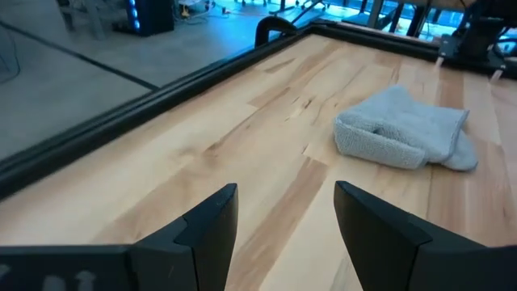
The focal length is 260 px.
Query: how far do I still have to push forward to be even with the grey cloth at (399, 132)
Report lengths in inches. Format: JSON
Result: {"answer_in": 7.3}
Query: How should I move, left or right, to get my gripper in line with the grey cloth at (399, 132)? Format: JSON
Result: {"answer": "right"}
